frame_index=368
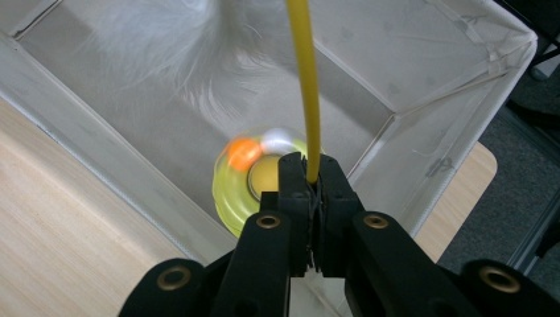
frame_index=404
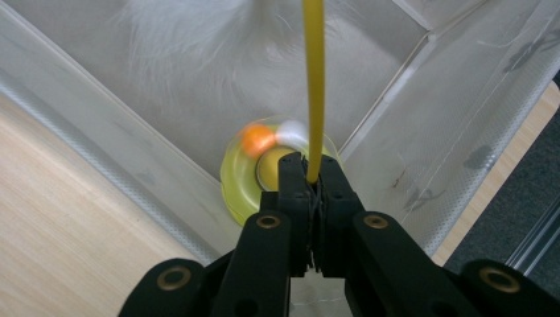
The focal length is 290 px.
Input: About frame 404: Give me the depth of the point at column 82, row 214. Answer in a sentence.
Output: The camera sees the point at column 82, row 214 at a depth of 289 millimetres.
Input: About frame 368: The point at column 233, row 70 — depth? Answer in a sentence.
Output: The point at column 233, row 70 sits 387 millimetres from the camera.
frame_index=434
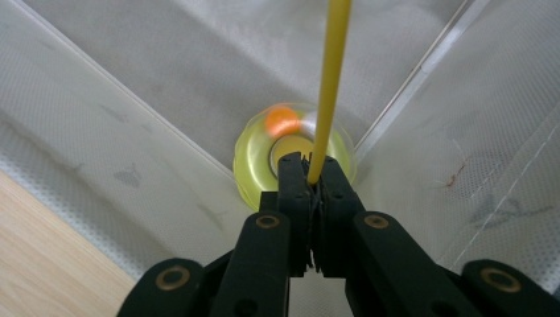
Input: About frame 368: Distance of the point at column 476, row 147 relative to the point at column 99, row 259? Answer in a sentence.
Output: The vector from the point at column 99, row 259 to the point at column 476, row 147 has a length of 521 millimetres.
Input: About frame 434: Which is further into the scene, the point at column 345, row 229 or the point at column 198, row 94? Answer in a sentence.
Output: Given the point at column 345, row 229 and the point at column 198, row 94, the farther one from the lens is the point at column 198, row 94.
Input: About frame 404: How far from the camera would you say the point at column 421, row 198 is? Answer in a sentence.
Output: The point at column 421, row 198 appears at a camera distance of 130 millimetres.
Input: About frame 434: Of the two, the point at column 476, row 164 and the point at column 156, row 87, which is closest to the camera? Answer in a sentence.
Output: The nearer to the camera, of the point at column 476, row 164 and the point at column 156, row 87, is the point at column 476, row 164.
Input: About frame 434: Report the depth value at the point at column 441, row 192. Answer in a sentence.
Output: The range from the camera to the point at column 441, row 192 is 124 millimetres.
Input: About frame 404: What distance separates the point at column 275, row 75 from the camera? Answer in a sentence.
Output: The range from the camera to the point at column 275, row 75 is 299 millimetres.
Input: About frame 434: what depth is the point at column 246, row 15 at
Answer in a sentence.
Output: The point at column 246, row 15 lies at roughly 253 millimetres from the camera.
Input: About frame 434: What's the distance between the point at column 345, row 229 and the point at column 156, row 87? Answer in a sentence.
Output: Measured point to point, the point at column 345, row 229 and the point at column 156, row 87 are 234 millimetres apart.
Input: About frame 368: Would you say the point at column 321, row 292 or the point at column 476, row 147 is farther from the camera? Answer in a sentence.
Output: Comparing the point at column 476, row 147 and the point at column 321, row 292, the more distant object is the point at column 476, row 147.
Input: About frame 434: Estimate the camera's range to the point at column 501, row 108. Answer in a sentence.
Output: The distance from the camera to the point at column 501, row 108 comes out to 124 millimetres.
